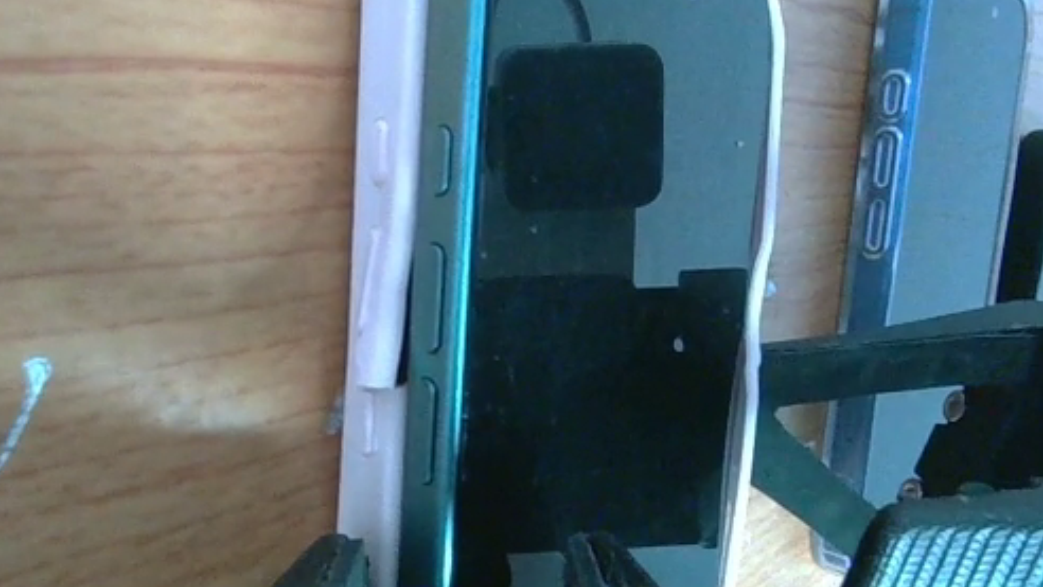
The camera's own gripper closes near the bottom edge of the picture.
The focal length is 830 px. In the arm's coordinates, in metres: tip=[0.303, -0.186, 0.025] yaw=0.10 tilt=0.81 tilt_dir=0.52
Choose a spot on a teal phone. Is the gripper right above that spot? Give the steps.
Teal phone: pixel (605, 34)
Spot straight below the gripper: (466, 585)
Gap right in the picture ~ 0.022 m
Gap up in the picture ~ 0.063 m
Picture right, in the arm's axes = (cos(yaw), sin(yaw)) = (cos(0.10), sin(0.10)) = (0.995, 0.100)
Picture up, in the arm's axes = (-sin(yaw), cos(yaw)) = (-0.100, 0.995)
Move = gap right * picture right + gap up * picture up = 0.022 * (0.995, 0.100) + 0.063 * (-0.100, 0.995) = (0.016, 0.065) m
Goal = tip + move = (0.303, -0.186) + (0.016, 0.065) = (0.319, -0.121) m
Distance to move = sqrt(0.016**2 + 0.065**2) = 0.067 m
Lined up (within 0.02 m)? 0.067 >= 0.02, so no
